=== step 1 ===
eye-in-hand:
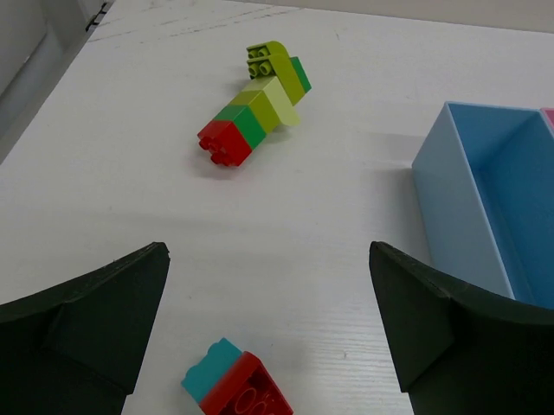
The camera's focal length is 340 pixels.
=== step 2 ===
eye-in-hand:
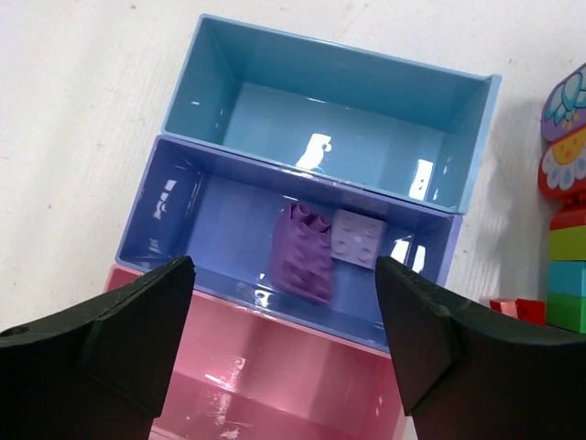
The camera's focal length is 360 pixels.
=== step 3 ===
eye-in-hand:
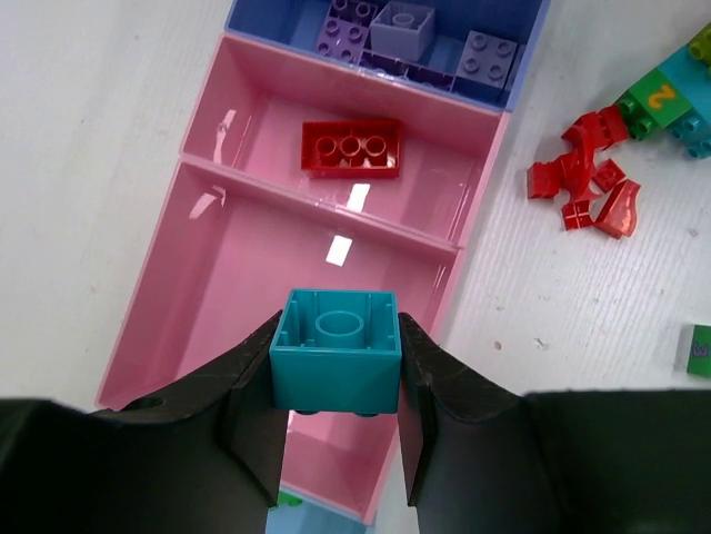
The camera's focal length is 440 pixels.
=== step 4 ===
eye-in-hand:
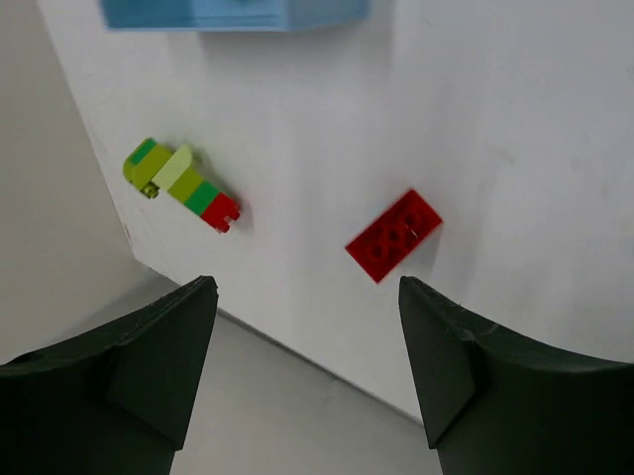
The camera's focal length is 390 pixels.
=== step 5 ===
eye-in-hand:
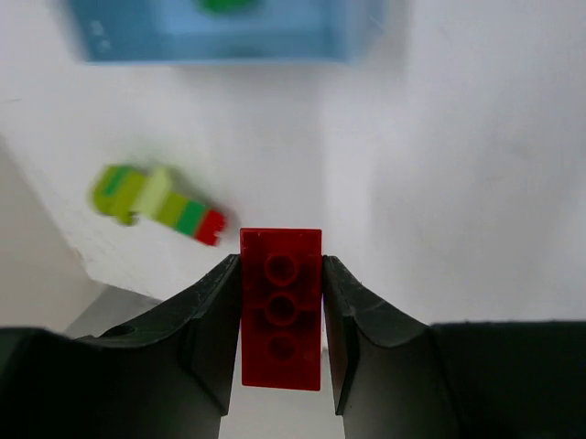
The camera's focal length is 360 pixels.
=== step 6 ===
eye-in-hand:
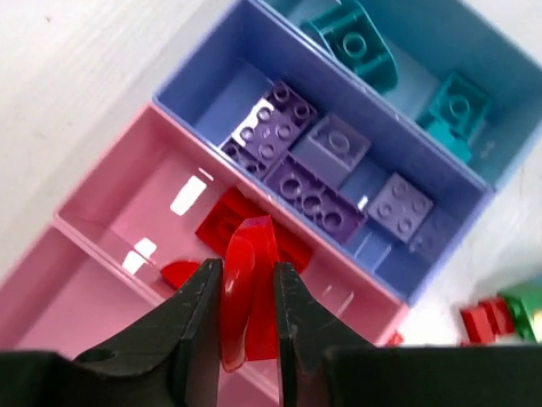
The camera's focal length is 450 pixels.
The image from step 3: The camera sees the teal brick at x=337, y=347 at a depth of 0.114 meters.
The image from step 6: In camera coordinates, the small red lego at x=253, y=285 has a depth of 0.129 meters.
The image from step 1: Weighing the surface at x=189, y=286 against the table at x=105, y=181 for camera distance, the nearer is the surface at x=189, y=286.
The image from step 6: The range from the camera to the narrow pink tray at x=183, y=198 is 0.285 meters.
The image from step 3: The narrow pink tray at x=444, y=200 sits 0.293 meters from the camera.
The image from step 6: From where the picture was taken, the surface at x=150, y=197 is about 0.283 meters away.
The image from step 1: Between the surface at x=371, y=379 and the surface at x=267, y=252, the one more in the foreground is the surface at x=371, y=379.
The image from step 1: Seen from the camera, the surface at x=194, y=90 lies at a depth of 0.346 meters.
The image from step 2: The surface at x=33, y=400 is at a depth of 0.062 meters.
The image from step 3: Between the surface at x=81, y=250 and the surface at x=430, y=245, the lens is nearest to the surface at x=430, y=245.
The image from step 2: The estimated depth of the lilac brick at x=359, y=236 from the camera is 0.233 meters.
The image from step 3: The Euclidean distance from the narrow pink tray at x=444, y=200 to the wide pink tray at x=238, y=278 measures 0.153 meters.
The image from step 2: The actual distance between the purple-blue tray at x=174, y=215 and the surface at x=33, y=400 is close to 0.180 meters.
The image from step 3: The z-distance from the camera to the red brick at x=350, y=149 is 0.287 meters.
